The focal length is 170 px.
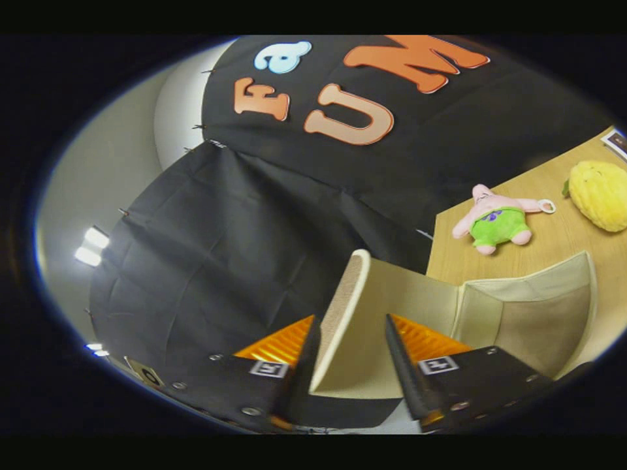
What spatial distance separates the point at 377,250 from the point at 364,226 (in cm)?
12.0

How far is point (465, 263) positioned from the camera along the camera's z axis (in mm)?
300

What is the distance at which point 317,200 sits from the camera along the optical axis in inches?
28.30

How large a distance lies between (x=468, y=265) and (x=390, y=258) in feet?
1.332

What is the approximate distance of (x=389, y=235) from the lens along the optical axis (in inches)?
27.89

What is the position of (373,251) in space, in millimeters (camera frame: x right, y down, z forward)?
(265, 74, 733)

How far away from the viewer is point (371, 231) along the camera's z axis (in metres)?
0.717

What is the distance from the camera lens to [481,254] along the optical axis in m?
0.265

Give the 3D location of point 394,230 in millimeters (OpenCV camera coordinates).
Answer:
(353, -22, 710)

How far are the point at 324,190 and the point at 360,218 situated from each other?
193 millimetres

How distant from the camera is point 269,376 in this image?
0.213 feet

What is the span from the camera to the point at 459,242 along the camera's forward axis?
34.4 centimetres

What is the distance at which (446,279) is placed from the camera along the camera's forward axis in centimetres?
33.2
